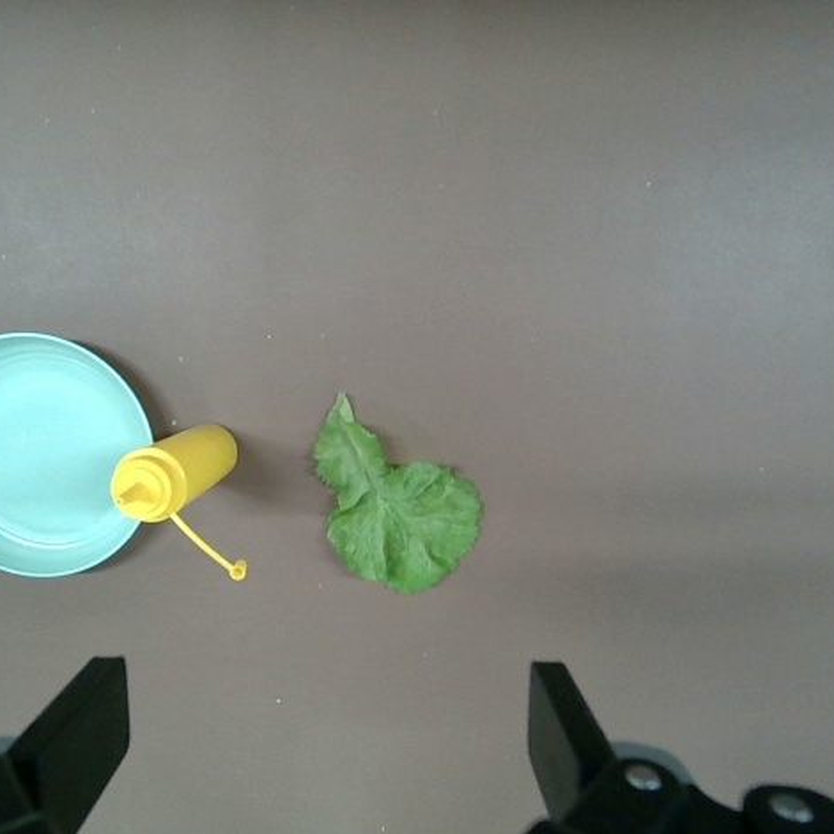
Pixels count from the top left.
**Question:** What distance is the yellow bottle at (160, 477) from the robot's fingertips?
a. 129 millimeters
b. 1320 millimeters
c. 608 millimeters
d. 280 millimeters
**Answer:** d

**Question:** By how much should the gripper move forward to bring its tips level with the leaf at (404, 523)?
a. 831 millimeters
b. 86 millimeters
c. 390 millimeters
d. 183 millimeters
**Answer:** c

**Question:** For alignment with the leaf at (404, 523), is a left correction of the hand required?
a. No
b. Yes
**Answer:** a

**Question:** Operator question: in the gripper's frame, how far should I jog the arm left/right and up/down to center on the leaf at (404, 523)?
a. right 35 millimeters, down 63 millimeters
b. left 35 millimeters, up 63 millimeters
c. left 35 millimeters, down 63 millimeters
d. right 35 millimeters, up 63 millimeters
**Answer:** a

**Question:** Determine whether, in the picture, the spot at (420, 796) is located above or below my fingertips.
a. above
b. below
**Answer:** b

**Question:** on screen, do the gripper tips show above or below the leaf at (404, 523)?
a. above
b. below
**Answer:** b

